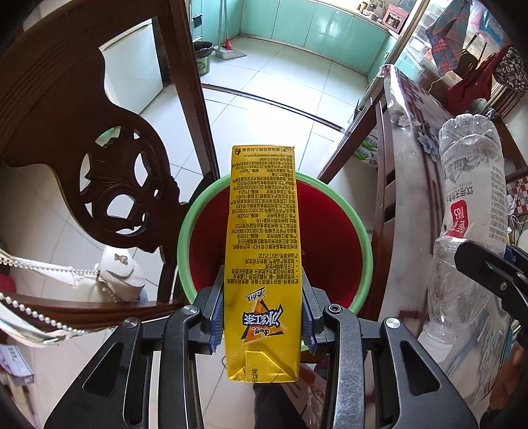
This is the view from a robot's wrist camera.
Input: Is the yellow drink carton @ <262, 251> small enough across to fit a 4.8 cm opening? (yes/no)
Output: yes
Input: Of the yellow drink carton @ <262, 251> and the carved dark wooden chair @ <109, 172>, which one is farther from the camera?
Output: The carved dark wooden chair.
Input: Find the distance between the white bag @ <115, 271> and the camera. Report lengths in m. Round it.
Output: Around 0.24 m.
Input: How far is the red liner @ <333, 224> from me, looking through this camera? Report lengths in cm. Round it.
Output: The depth is 30 cm.
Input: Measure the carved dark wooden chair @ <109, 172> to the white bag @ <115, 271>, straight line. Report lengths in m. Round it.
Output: Approximately 0.16 m.
